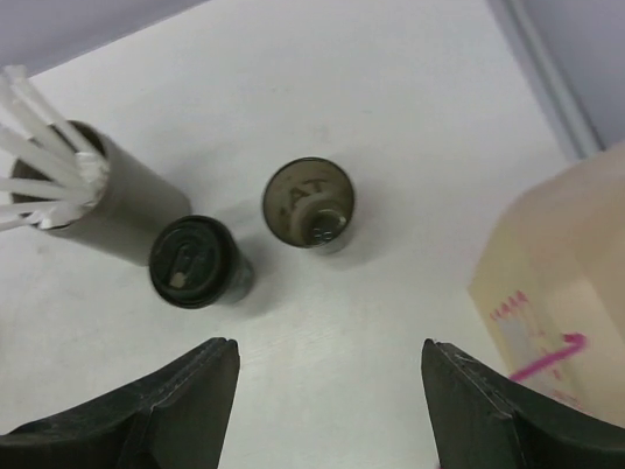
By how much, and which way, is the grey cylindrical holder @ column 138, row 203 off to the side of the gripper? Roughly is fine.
left: 181 millimetres
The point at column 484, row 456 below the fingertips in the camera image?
yes
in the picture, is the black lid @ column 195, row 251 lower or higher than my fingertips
higher
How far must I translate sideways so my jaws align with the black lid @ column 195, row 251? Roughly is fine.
left: 120 millimetres
